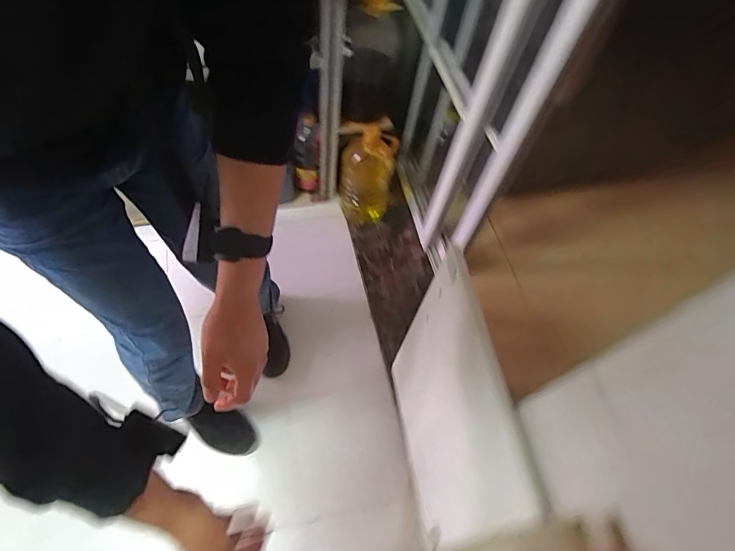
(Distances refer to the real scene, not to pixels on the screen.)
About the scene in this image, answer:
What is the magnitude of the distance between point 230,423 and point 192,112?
2.626 feet

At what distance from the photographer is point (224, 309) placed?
1.519 ft

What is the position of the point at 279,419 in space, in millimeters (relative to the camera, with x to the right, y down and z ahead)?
(-248, 406, 1243)

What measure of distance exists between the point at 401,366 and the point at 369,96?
73.1cm

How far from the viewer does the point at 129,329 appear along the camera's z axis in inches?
27.15

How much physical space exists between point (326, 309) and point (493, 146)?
68.1cm

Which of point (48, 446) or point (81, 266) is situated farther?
point (81, 266)

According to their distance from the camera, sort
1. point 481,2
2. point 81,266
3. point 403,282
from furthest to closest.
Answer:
point 403,282 → point 481,2 → point 81,266

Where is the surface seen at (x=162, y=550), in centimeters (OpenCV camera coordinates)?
(-51.3, 68.8, 109.1)

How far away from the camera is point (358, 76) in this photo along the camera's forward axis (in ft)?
3.744

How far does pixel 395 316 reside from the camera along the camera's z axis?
53.32 inches

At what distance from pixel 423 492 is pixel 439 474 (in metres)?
0.171

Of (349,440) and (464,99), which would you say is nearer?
(464,99)

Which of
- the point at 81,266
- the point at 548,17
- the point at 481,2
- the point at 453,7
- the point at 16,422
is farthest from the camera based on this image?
the point at 453,7

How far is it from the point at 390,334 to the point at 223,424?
1.725 feet

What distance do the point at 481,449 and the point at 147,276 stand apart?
1.851 ft

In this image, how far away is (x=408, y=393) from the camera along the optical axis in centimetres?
101.4

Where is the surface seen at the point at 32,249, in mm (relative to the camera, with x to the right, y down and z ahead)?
(-435, -34, 558)

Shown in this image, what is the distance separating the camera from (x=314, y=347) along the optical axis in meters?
1.347

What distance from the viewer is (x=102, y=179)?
22.23 inches

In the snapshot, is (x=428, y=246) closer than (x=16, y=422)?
No

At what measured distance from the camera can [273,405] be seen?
4.142 ft

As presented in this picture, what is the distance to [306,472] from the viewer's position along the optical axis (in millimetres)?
1177
